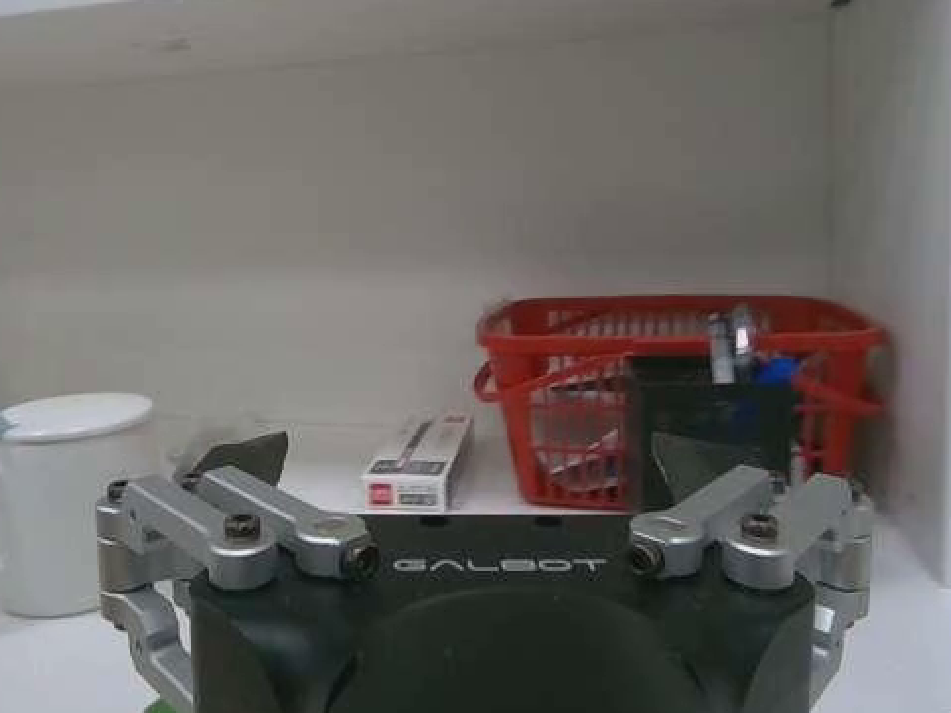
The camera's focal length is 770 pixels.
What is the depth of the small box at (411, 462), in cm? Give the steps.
Physical size ~ 6.2 cm
Endpoints: (371, 462), (460, 462)
Apparent size = 460 - 371 = 89 px
Depth = focal length * physical size / apparent size = 770 * 6.2 / 89 = 53.6 cm
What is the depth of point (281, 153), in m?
0.699
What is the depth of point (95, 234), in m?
0.758
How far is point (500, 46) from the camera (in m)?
0.635
